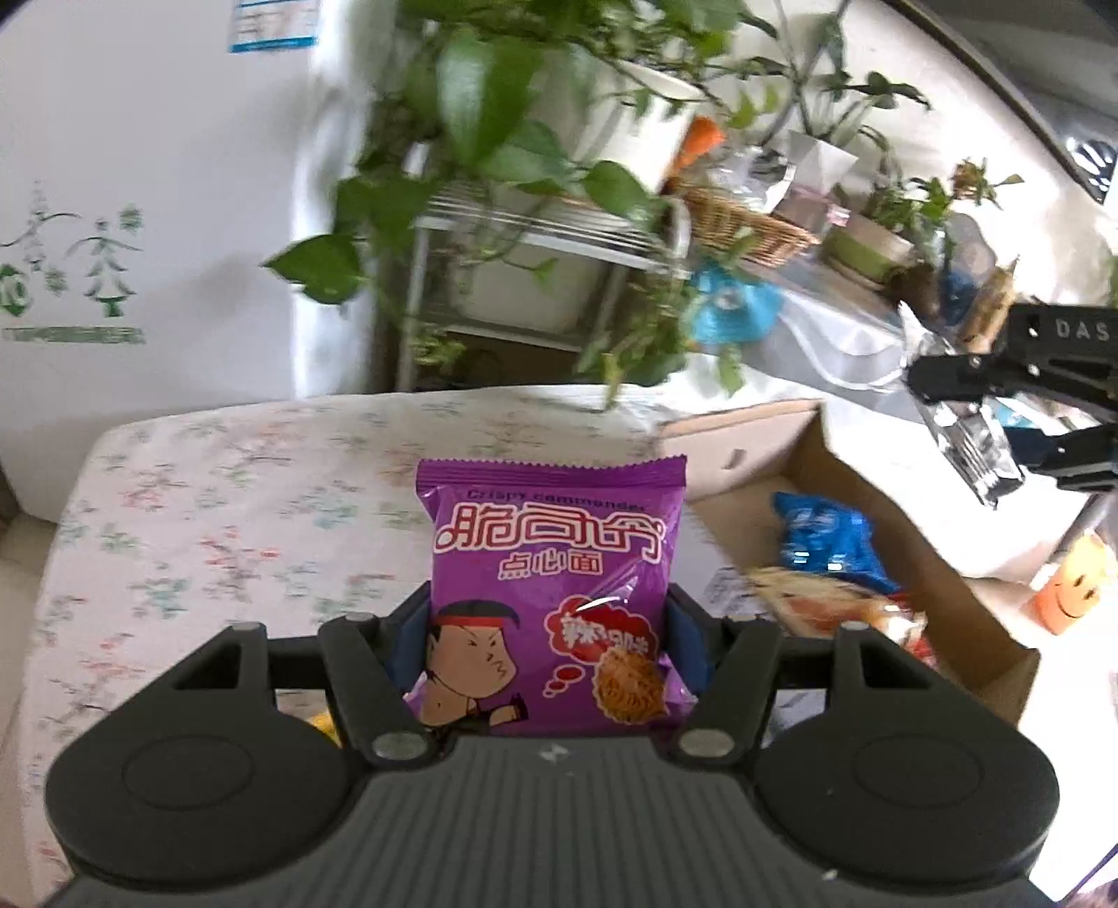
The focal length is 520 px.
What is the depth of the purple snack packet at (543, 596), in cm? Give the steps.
Actual size ≈ 6.1 cm
Opposite edges: (430, 596), (665, 597)
Apparent size = √((665 - 430)² + (597 - 596)²) = 235 px
Depth = focal length · actual size / apparent size = 520 · 6.1 / 235 = 13.5 cm
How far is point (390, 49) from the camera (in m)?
0.339
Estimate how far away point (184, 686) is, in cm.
6.5
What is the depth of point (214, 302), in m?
0.321
